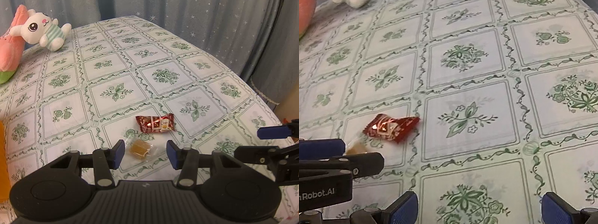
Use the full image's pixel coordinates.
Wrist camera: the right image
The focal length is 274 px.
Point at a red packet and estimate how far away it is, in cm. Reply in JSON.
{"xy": [390, 128], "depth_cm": 24.3}
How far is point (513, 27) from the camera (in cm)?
30.6
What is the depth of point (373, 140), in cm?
25.8
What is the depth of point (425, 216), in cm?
19.9
